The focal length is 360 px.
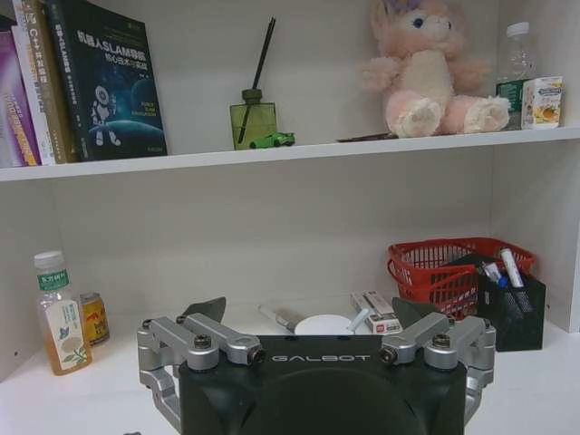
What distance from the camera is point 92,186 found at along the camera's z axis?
752mm

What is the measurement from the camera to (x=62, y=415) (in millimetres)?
485

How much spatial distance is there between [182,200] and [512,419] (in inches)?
26.29

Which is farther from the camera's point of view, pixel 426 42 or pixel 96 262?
pixel 96 262

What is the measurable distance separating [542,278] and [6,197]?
3.212 feet

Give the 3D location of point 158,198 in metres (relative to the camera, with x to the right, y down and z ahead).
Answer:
(-0.286, -0.051, 0.763)

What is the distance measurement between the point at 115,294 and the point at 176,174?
30.7 centimetres

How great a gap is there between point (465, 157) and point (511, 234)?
18.8 centimetres

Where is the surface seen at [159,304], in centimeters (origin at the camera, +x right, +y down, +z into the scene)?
(-30.1, 18.7, 80.9)

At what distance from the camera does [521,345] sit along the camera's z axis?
22.09 inches

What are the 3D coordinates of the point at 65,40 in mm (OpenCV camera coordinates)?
(-336, -272, 525)

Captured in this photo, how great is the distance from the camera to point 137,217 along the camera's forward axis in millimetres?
769

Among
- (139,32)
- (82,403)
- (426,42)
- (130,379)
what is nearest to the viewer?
(82,403)

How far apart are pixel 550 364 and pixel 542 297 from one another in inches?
3.82

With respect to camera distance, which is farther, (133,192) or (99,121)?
(133,192)

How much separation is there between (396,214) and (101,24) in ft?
2.174

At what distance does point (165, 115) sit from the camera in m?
0.724

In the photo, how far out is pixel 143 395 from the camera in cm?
50.6

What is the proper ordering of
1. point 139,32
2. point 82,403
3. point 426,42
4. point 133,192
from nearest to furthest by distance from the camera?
point 82,403 → point 426,42 → point 139,32 → point 133,192

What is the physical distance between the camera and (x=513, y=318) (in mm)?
552

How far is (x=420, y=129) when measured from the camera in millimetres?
557

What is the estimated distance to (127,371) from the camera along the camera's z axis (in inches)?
23.07

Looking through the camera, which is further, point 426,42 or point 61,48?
point 426,42
